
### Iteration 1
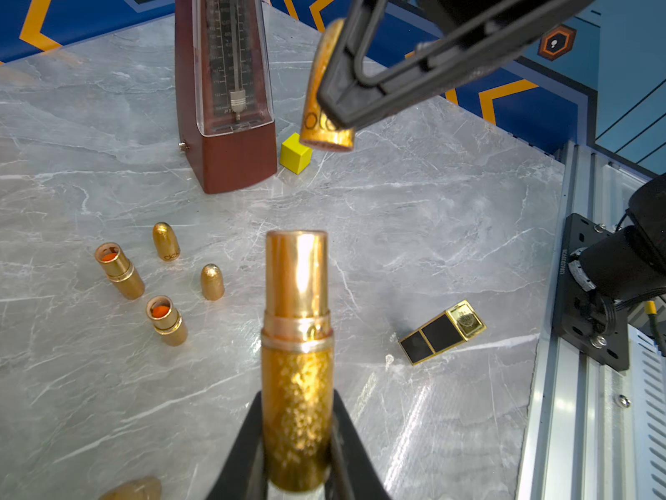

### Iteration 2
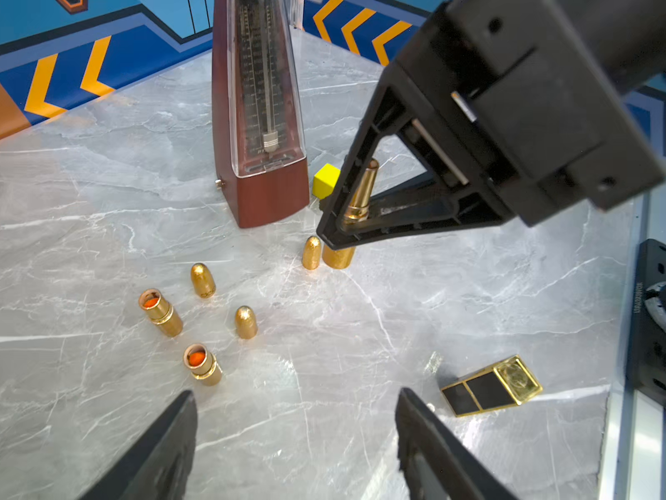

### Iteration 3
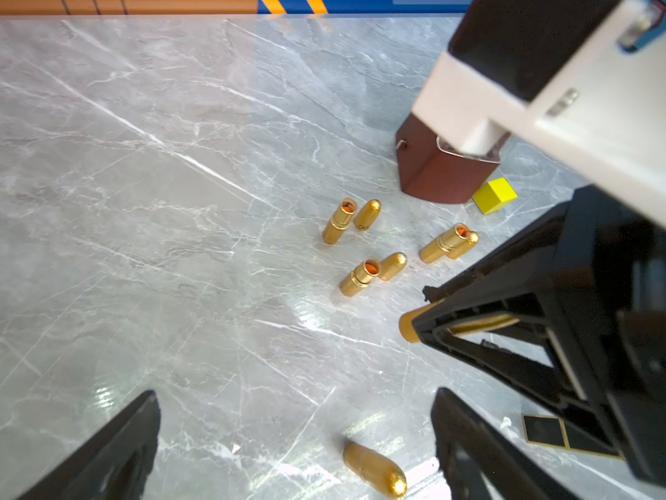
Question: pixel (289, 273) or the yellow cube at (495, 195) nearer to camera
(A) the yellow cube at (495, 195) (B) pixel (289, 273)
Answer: B

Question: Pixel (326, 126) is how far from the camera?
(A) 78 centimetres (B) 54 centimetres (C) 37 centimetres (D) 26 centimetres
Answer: C

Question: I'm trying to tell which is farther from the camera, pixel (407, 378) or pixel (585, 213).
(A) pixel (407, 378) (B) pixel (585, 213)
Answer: A

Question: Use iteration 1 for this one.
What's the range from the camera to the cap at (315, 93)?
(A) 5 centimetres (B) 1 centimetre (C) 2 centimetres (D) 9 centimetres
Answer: D

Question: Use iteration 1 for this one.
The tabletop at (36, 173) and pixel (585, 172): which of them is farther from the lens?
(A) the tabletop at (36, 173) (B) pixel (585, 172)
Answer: B

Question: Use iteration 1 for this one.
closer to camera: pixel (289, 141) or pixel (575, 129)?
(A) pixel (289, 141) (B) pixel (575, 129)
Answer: A

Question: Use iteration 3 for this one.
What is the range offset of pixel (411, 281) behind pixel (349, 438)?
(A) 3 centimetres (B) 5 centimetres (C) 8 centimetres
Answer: C

